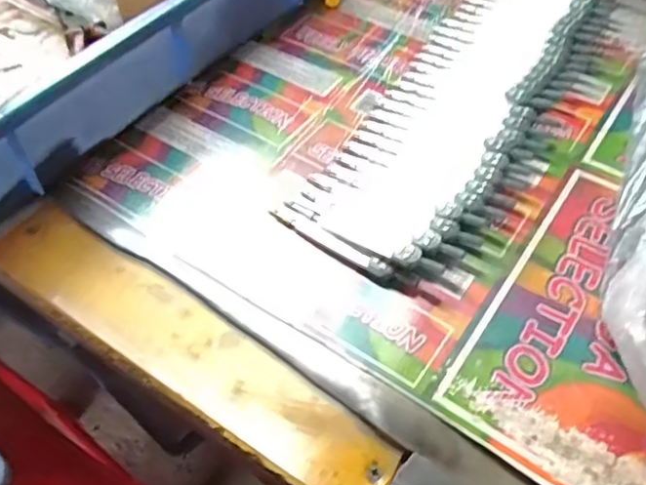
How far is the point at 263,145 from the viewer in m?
0.435

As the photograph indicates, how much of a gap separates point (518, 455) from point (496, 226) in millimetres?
153

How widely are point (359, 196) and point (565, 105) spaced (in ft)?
0.635

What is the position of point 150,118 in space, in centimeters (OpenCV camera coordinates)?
(-13.5, -9.6, 44.8)

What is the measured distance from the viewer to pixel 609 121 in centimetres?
45.9

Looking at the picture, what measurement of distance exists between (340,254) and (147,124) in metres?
0.192

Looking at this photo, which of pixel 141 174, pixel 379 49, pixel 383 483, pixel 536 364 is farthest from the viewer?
pixel 379 49

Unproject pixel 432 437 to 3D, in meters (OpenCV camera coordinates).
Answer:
(0.056, 0.101, 0.295)

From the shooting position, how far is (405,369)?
32.1 centimetres

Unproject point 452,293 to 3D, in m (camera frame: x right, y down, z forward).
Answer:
(0.079, 0.032, 0.358)

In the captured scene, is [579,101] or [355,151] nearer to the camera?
[355,151]

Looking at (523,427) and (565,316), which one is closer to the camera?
(523,427)

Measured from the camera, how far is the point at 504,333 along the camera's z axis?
1.119ft

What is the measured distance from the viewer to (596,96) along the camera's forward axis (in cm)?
47.4

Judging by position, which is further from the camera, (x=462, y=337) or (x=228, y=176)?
(x=228, y=176)

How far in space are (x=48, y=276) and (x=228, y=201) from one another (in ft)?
0.421

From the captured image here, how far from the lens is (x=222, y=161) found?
42.0 cm

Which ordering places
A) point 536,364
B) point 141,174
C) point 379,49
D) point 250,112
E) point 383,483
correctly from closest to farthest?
1. point 383,483
2. point 536,364
3. point 141,174
4. point 250,112
5. point 379,49

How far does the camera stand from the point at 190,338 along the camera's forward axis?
13.06 inches

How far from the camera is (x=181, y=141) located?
0.430 meters

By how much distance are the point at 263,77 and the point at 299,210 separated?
14.9 cm

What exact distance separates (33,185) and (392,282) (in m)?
0.249

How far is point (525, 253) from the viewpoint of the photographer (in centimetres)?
37.9
